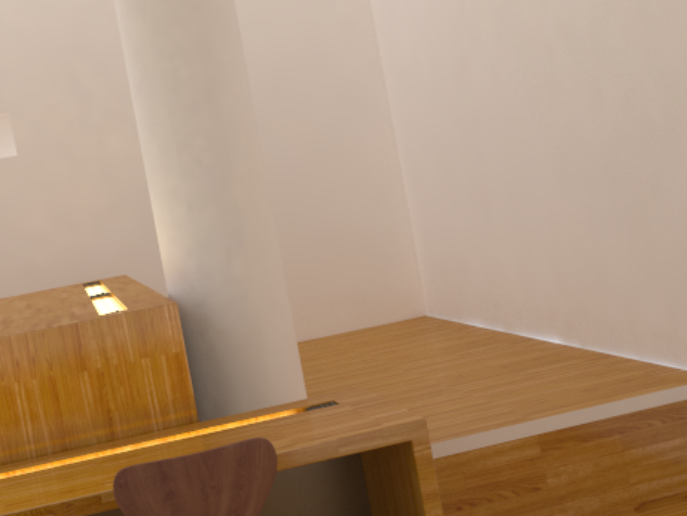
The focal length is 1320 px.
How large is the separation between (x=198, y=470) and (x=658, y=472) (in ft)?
6.42

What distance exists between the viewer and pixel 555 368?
5.32m

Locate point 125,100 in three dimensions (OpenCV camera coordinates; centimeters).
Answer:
(-128, -92, 770)

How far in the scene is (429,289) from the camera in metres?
7.97

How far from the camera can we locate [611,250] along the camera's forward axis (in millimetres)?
5213

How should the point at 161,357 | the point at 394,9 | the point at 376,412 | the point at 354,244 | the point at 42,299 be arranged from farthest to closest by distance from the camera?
the point at 354,244 > the point at 394,9 > the point at 42,299 > the point at 161,357 > the point at 376,412

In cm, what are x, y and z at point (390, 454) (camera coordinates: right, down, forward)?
(13, 56, 379)

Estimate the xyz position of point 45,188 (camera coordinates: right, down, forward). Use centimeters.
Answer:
(-172, -40, 761)

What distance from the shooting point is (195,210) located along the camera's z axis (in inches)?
181

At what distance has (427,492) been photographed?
351 cm

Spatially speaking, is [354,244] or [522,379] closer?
[522,379]

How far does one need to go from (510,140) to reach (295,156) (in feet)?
6.97

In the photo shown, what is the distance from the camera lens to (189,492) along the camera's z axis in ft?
10.3

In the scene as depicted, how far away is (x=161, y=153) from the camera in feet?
15.1

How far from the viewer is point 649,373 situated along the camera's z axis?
15.8ft

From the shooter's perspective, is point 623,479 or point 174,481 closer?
point 174,481

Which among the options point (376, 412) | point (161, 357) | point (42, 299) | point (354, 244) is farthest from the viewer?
point (354, 244)

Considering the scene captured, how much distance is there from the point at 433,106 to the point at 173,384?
11.2 ft

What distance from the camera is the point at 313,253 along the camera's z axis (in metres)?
7.95

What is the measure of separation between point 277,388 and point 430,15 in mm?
2911

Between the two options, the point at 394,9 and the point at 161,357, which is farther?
the point at 394,9

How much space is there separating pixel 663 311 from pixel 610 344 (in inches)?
22.7

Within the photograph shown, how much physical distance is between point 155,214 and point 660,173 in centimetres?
181
